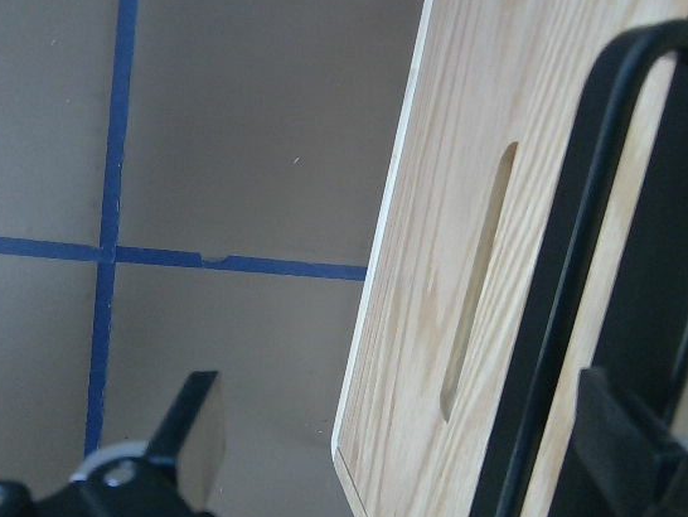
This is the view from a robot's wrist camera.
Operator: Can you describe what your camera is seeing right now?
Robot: A pale wooden board with a narrow slot and a black rounded frame on it sits at the right, beside a grey surface marked with crossing lines of blue tape, with dark gripper fingers at the bottom edge.
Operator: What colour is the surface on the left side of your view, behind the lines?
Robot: Brownish grey
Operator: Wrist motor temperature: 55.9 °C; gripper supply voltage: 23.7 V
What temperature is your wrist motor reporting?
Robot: 55.9 °C
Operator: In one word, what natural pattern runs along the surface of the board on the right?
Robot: Woodgrain
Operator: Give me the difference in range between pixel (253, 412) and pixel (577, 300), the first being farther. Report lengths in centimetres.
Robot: 27 centimeters.
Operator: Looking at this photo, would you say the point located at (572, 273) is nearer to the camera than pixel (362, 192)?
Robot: Yes.
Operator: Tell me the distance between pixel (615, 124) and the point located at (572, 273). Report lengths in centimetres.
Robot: 3 centimeters.
